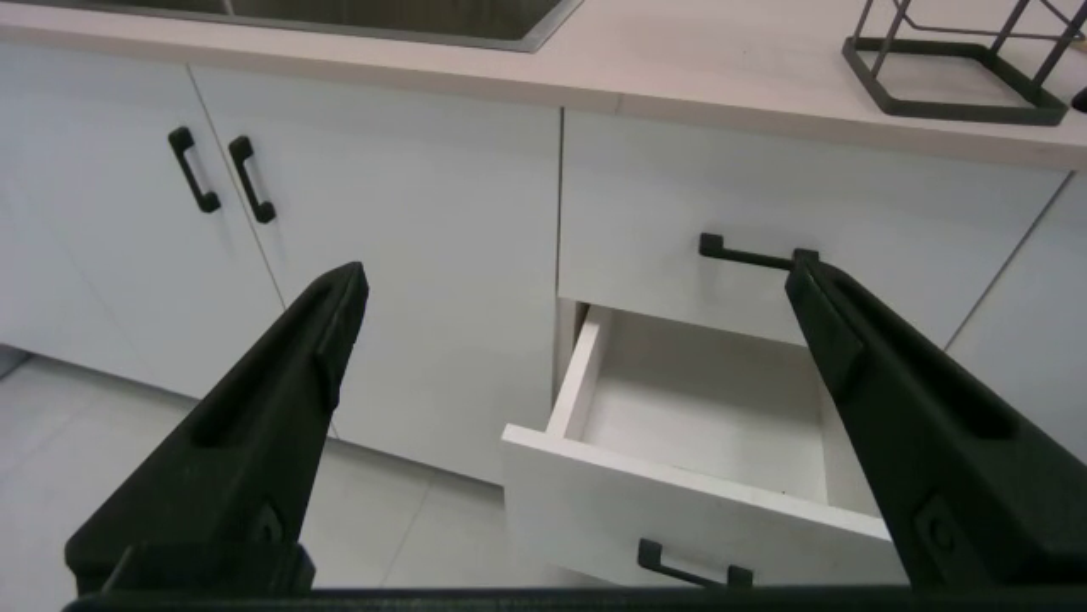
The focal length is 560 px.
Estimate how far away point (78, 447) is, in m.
1.041
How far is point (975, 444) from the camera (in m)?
0.079
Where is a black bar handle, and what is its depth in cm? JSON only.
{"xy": [240, 147], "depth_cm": 57.7}
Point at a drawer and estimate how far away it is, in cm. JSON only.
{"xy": [914, 220], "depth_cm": 44.8}
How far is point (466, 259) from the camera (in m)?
0.603
